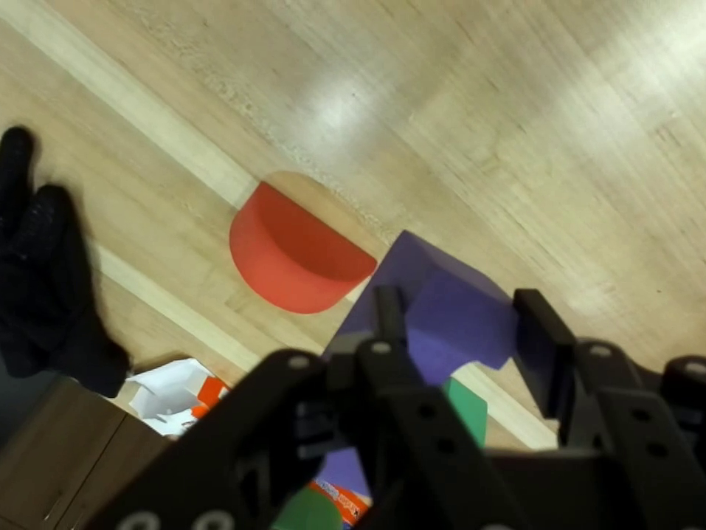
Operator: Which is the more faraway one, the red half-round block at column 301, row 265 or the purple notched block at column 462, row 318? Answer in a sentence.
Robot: The red half-round block is deeper.
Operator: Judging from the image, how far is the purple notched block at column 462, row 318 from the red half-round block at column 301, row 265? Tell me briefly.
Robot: Looks like 129 millimetres.
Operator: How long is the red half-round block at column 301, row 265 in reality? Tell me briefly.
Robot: 73 millimetres or so.
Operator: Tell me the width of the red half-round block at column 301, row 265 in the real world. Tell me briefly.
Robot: Probably around 52 millimetres.
